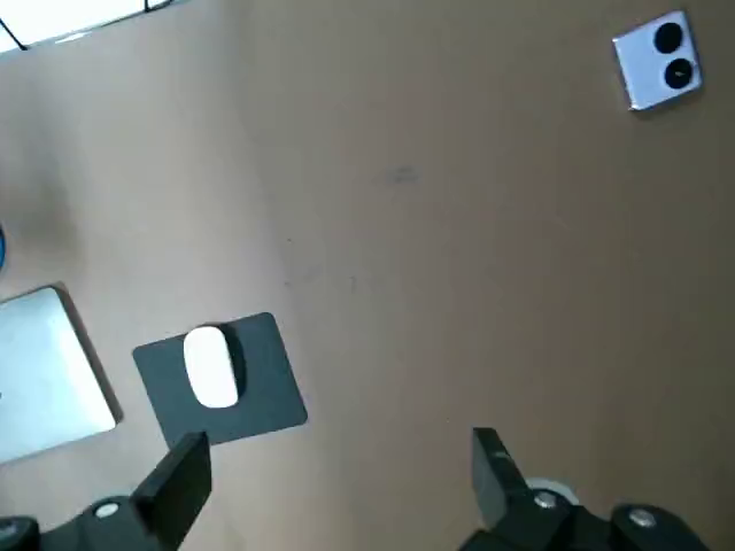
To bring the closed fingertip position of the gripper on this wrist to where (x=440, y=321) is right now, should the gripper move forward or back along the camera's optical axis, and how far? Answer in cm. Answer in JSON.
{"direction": "forward", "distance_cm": 41.1}

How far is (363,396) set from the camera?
23.28 inches

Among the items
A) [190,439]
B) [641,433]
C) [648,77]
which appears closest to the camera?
[190,439]

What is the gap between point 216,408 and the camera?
607 millimetres

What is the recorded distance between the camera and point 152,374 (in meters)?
0.60

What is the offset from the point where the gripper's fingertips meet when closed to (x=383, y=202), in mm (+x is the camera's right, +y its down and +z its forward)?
(26, -146, 388)

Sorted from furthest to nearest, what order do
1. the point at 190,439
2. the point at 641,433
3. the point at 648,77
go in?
1. the point at 641,433
2. the point at 648,77
3. the point at 190,439

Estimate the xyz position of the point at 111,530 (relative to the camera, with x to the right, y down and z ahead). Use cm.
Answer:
(-5.2, 5.1, 8.9)

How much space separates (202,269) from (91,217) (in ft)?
0.52

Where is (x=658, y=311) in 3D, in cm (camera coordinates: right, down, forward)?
(35.9, 4.2, 54.7)

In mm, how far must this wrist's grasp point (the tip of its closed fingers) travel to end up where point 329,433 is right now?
478

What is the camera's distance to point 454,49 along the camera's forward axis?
0.51 meters

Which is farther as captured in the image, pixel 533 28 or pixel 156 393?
pixel 156 393

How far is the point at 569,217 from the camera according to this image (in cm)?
53.3

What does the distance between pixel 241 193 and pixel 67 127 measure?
234mm

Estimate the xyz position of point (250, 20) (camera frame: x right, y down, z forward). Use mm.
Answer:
(-138, -301, 515)

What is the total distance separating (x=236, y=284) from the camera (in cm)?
57.4

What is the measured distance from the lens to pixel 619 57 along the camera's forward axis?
492 millimetres

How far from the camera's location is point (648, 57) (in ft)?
1.60

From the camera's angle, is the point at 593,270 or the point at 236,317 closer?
the point at 593,270

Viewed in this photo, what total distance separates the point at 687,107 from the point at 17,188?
2.701 feet

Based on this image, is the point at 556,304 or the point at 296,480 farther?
the point at 296,480

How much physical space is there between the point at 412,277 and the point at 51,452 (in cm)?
57.9

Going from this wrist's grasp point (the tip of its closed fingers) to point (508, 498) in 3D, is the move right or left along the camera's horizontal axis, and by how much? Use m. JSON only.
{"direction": "right", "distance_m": 0.042}

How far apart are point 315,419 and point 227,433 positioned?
0.13 metres

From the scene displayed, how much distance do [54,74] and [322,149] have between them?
342 mm

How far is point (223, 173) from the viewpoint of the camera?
549 millimetres
